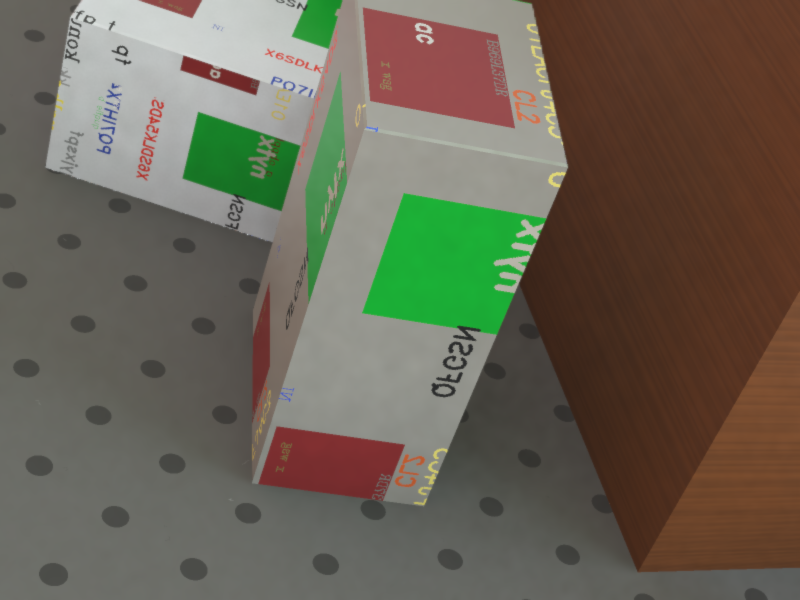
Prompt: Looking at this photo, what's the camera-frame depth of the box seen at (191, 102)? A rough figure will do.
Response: about 68 centimetres

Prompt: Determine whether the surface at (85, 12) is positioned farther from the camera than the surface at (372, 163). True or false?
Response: true

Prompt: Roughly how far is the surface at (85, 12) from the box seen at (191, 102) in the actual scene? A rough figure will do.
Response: about 5 centimetres

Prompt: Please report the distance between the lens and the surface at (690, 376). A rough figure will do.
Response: about 60 centimetres

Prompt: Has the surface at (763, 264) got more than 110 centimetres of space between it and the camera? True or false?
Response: false

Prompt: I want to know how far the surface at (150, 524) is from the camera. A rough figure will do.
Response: about 59 centimetres

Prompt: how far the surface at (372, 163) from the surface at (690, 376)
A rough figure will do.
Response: about 16 centimetres

